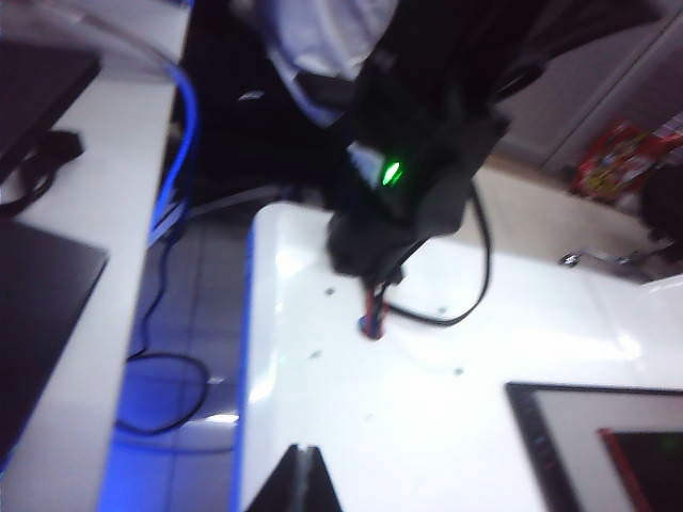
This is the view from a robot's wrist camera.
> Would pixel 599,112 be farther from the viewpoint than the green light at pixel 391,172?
yep
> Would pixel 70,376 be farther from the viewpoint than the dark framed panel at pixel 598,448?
nope
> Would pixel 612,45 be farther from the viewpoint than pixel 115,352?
yep
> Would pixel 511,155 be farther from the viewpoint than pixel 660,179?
yep
